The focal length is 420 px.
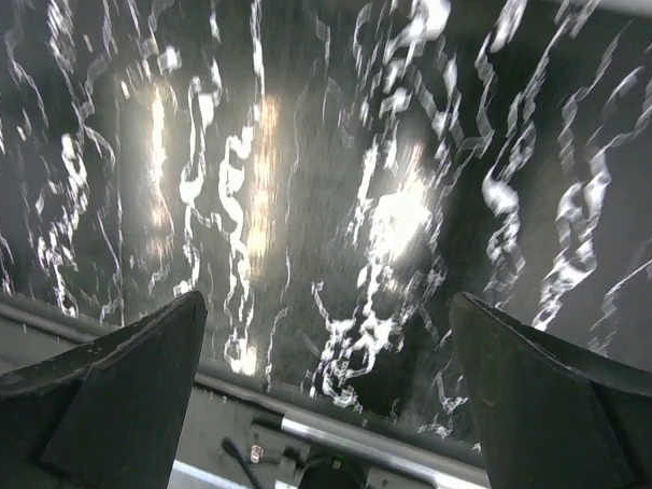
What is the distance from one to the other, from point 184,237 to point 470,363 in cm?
32.9

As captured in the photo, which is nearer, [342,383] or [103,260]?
[342,383]

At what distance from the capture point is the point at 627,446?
60 mm

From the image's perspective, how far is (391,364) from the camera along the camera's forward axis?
38.1cm

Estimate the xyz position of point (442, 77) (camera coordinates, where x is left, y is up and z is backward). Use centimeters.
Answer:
(-8.1, 11.7, -29.2)

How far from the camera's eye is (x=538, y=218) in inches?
11.94

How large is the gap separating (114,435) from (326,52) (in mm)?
289

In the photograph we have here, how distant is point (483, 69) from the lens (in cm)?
28.3

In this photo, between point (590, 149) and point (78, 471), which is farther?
point (590, 149)

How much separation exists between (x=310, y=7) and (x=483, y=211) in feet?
0.641

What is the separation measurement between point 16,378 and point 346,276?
29.7 centimetres

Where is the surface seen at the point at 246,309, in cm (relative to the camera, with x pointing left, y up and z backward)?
(7.6, -6.3, -40.7)

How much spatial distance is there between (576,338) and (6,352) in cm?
63.6

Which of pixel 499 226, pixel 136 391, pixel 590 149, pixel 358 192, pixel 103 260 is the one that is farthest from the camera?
pixel 103 260

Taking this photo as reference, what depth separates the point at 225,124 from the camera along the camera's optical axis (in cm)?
35.0

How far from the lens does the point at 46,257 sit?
0.463m

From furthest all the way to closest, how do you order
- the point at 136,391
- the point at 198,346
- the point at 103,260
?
1. the point at 103,260
2. the point at 198,346
3. the point at 136,391

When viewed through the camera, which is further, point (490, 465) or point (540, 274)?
point (540, 274)

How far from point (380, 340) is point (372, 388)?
0.175 feet

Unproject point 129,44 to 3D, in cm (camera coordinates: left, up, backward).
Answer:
(16.4, 16.7, -35.1)

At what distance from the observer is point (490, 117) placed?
291 mm

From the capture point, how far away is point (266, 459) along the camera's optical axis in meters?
0.454

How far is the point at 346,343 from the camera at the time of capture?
15.23 inches
